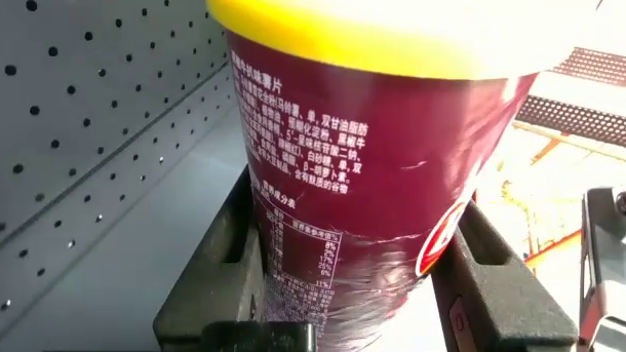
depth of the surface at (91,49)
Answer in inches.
8.2 inches.

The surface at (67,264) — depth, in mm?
232 millimetres.

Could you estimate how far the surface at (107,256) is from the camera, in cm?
24.8 centimetres.

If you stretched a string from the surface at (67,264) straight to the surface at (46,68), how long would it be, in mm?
132 millimetres.

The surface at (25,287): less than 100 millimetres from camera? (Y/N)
N.

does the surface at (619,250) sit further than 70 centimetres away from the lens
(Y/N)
N.

